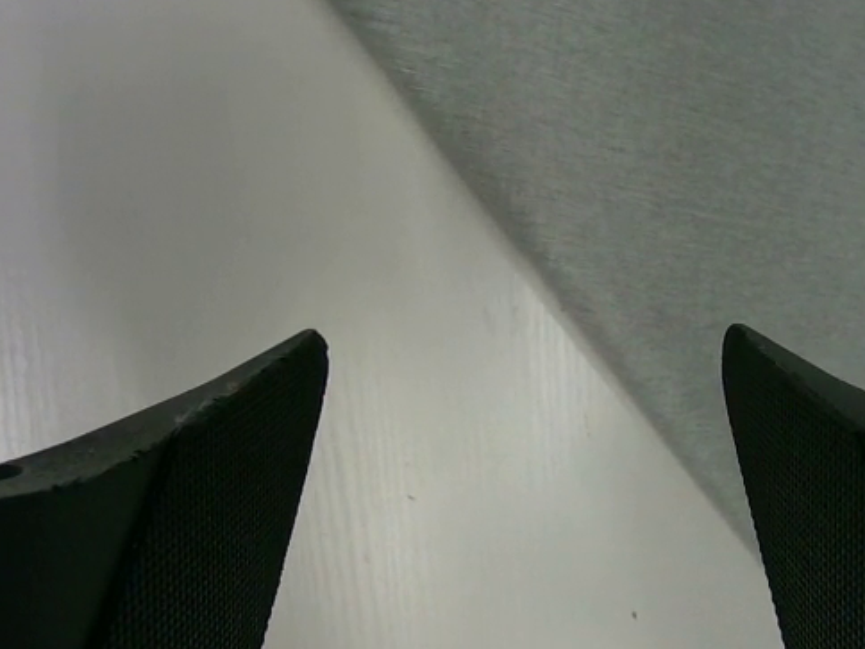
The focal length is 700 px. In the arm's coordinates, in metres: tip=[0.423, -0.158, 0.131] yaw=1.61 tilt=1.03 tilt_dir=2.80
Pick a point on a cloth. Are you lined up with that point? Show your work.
Cloth: pixel (694, 127)
Spot straight below the gripper: (346, 322)
Gap right in the image ~ 0.170 m
Gap up in the image ~ 0.089 m
Image right, in the arm's axes = (cos(yaw), sin(yaw)) = (cos(1.61), sin(1.61)) = (-0.039, 0.999)
Image up, in the arm's axes = (-sin(yaw), cos(yaw)) = (-0.999, -0.039)
Move = gap right * image right + gap up * image up = 0.170 * (-0.039, 0.999) + 0.089 * (-0.999, -0.039) = (-0.096, 0.166) m
Goal = tip + move = (0.423, -0.158) + (-0.096, 0.166) = (0.327, 0.008) m
Distance to move = sqrt((-0.096)**2 + 0.166**2) = 0.192 m
Lined up (within 0.02 m)? 0.192 >= 0.02, so no
